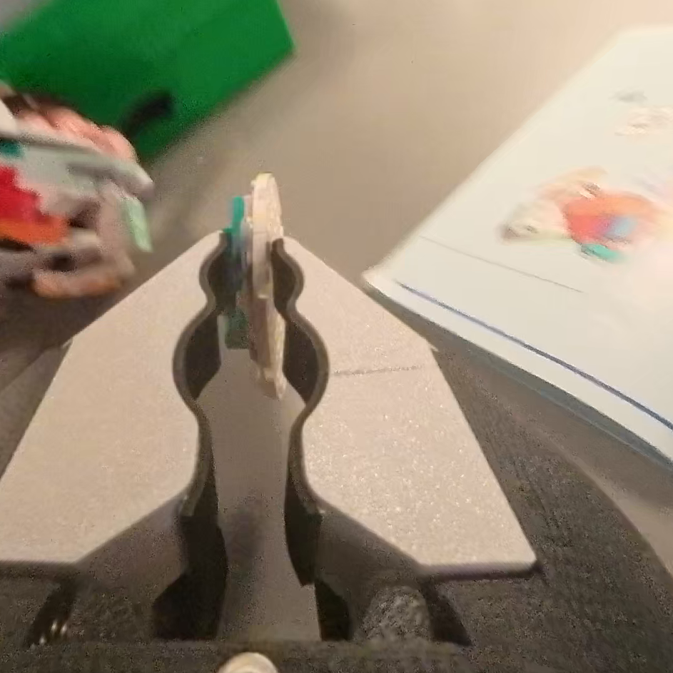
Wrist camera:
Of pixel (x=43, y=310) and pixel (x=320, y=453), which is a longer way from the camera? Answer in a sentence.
Pixel (x=43, y=310) is the more distant one.
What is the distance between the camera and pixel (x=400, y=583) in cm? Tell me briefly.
Roughly 6.8 cm from the viewpoint.
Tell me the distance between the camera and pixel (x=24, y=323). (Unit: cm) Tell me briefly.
33.3 cm.
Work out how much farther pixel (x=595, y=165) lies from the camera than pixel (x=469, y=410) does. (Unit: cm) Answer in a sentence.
It's 13.8 cm farther away.
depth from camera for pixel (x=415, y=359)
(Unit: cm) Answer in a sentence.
The depth is 9.7 cm.
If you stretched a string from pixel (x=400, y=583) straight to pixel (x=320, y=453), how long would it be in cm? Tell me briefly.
Somewhere around 1.9 cm.
